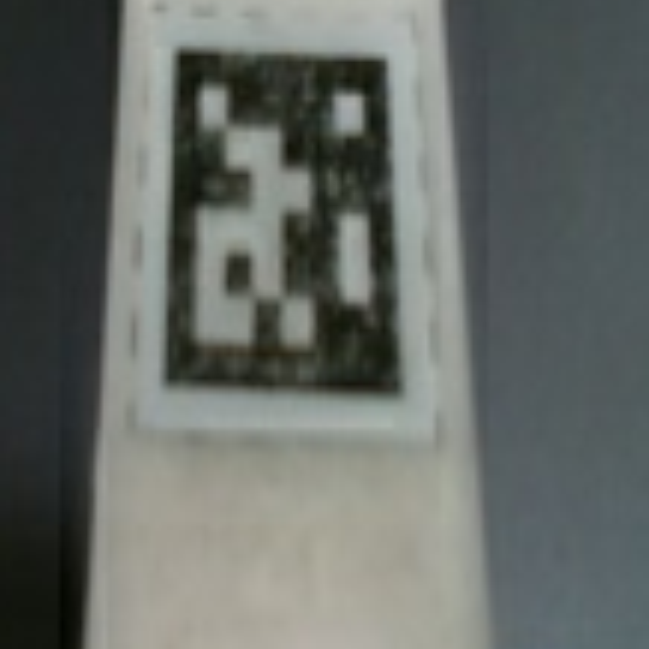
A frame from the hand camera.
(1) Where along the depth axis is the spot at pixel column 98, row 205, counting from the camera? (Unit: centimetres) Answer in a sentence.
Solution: In camera coordinates, the spot at pixel column 98, row 205 has a depth of 15.4 centimetres.
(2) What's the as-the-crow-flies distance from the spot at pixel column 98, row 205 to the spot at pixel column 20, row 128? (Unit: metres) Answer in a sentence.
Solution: Between the spot at pixel column 98, row 205 and the spot at pixel column 20, row 128, the distance is 0.015 metres.
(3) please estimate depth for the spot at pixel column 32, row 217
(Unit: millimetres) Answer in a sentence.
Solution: In camera coordinates, the spot at pixel column 32, row 217 has a depth of 152 millimetres.
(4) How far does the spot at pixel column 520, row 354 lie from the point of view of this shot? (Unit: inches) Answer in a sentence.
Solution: The distance from the camera to the spot at pixel column 520, row 354 is 6.6 inches.
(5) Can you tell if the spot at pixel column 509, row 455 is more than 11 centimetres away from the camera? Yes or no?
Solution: Yes
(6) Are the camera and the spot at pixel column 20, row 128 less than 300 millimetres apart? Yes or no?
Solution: Yes
